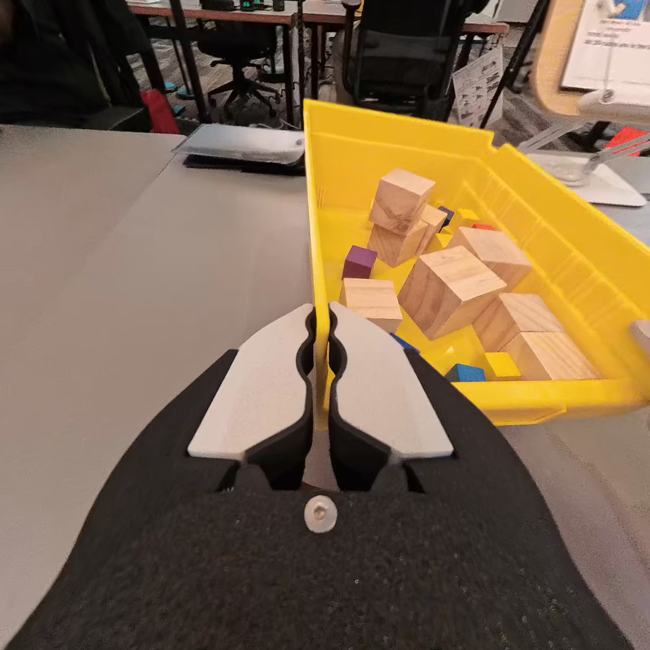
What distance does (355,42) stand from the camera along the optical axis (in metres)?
1.393

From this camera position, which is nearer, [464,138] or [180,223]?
[464,138]

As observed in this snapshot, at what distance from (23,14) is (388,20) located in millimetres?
1313

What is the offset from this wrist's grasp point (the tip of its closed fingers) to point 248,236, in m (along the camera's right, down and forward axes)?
(-0.094, -0.101, 0.198)

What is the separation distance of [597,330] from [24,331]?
483 mm

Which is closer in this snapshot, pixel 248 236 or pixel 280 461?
pixel 280 461

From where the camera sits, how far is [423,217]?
0.278 m

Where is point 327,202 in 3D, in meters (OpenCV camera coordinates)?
(0.003, -0.149, 0.332)

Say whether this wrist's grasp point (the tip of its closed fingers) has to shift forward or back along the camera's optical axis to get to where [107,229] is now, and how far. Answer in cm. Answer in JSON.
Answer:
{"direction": "forward", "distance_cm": 21.5}

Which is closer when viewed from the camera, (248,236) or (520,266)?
(520,266)

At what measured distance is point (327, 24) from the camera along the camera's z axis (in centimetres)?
180.8

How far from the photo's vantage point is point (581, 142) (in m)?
2.335

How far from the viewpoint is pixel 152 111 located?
1.775 m

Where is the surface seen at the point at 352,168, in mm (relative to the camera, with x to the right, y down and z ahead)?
(31, -178, 310)

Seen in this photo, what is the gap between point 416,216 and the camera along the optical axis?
252mm

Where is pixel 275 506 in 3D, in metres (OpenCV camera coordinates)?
(-0.009, 0.033, 0.050)

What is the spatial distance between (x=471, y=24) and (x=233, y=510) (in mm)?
2365

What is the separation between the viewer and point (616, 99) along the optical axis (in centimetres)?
30.5

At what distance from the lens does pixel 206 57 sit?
342.1cm

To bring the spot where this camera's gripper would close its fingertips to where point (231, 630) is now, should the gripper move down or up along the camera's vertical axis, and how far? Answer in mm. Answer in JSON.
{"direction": "down", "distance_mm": 51}

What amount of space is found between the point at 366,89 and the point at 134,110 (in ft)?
3.813

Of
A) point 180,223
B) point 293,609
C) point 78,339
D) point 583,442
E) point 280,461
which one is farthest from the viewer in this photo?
point 180,223

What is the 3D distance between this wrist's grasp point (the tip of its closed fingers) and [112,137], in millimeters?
691

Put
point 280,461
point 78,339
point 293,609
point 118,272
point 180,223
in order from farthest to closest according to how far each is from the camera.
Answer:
point 180,223 → point 118,272 → point 78,339 → point 280,461 → point 293,609

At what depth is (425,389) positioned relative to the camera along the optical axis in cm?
7.9

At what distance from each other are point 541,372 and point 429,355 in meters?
0.072

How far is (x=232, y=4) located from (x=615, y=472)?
8.146 ft
